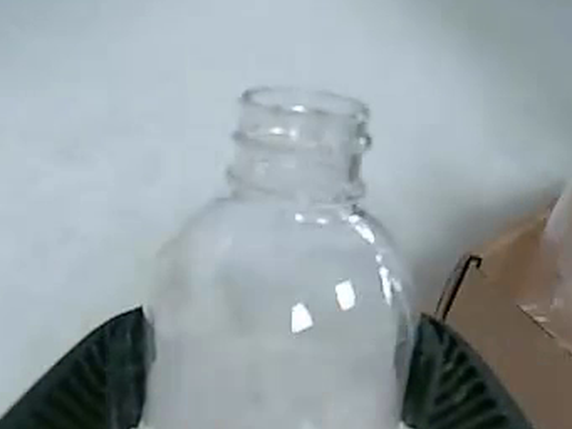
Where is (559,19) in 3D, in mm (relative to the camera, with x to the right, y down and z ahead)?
(181, -129, 507)

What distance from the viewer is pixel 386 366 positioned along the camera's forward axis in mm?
129

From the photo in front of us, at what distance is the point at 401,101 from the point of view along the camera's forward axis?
415 millimetres

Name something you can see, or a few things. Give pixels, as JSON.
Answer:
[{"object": "clear plastic bottle", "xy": [277, 384]}]

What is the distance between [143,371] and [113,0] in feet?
1.187

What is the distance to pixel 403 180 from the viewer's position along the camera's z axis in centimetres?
36.4

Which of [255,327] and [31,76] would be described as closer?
[255,327]

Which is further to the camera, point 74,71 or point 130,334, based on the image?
point 74,71

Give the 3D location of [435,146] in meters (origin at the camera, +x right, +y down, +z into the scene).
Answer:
(0.076, -0.035, 0.388)

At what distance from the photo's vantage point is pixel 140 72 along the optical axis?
396 mm

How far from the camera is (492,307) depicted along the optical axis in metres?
0.228

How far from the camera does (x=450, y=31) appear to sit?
479 millimetres

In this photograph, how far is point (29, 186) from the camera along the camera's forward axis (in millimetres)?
320

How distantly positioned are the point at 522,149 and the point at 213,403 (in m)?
0.306

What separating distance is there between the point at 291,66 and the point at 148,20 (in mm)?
87

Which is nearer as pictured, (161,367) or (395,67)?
(161,367)

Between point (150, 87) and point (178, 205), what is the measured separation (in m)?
0.089

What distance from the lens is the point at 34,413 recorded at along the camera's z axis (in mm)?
100
